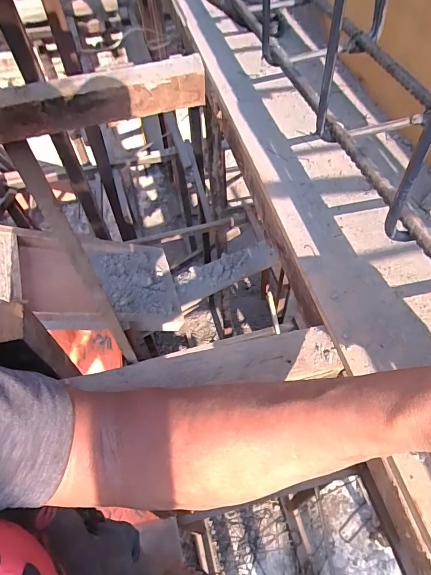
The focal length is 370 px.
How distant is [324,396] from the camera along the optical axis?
203 millimetres

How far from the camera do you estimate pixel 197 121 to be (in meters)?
2.376

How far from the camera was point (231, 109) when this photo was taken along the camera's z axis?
1.885ft

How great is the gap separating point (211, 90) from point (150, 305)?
0.995m

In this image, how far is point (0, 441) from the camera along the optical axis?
219 millimetres

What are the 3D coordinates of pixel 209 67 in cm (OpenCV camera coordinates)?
(-0.8, -35.2, 64.9)

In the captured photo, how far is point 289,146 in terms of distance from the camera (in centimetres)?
51.1

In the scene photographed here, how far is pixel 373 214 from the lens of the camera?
0.426m

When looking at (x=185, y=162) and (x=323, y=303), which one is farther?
(x=185, y=162)

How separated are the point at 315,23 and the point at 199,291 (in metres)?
1.202

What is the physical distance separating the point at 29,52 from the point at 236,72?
3.211ft

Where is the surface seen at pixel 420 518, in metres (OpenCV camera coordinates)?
(0.149, 0.167, 0.247)

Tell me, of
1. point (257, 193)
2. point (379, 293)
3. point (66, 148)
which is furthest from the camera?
point (66, 148)

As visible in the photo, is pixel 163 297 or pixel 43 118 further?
pixel 163 297

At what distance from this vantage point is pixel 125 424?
0.260 meters

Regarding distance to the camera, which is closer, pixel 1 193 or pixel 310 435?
pixel 310 435

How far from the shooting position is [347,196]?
0.443 metres

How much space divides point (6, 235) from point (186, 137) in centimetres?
146.5

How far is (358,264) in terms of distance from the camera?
38.4cm

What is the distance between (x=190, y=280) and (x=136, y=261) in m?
0.257

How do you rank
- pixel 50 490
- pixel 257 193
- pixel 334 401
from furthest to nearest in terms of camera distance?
pixel 257 193 → pixel 50 490 → pixel 334 401

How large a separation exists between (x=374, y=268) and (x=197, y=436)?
0.843 ft

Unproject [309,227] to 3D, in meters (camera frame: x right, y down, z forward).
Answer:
(0.106, -0.065, 0.420)
